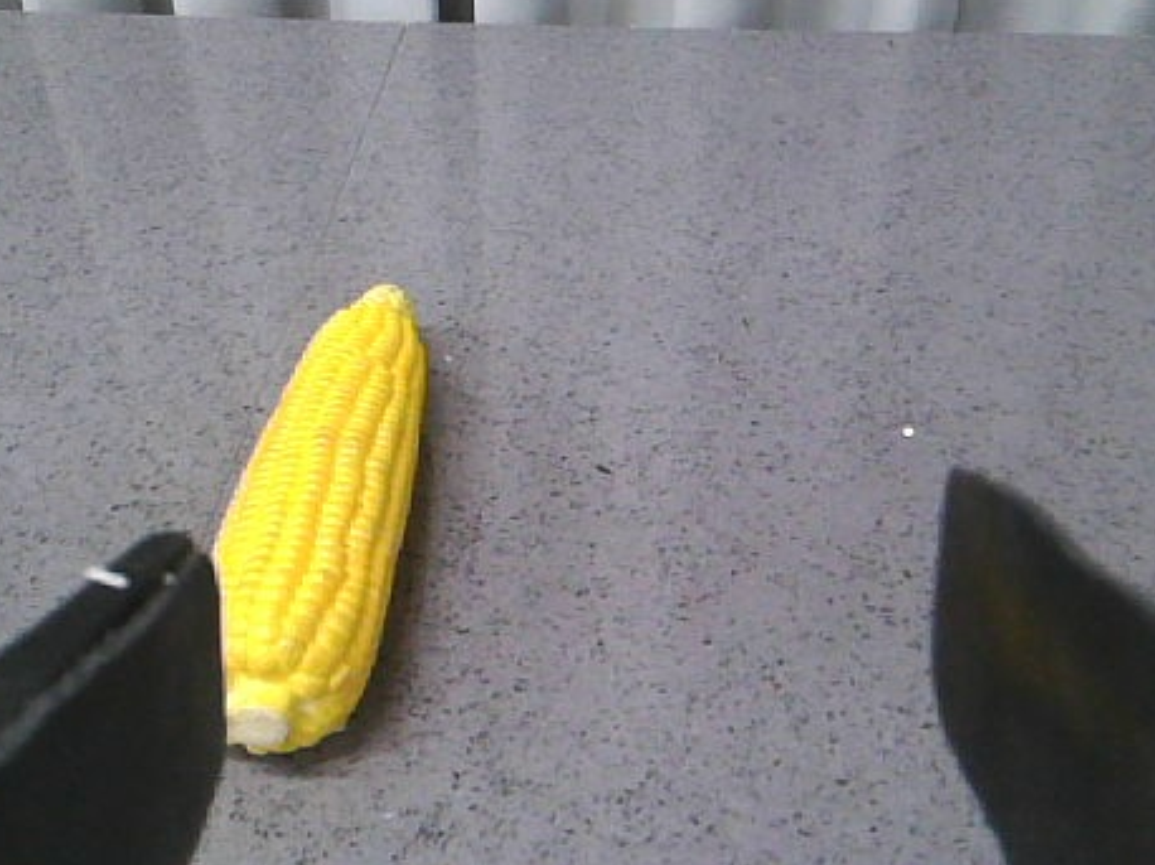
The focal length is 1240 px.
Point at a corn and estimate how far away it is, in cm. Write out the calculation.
Position in the image: (313, 523)
Edge pixels: (233, 498), (401, 535)
Span in pixels = sqrt((401 - 233)**2 + (535 - 498)**2) = 172 px
Actual span ~ 4.7 cm
Depth = focal length * actual span / span in pixels = 1240 * 4.7 / 172 = 33.9 cm
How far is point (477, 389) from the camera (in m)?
0.446
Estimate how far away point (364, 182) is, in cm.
56.4
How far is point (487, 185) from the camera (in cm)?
56.2
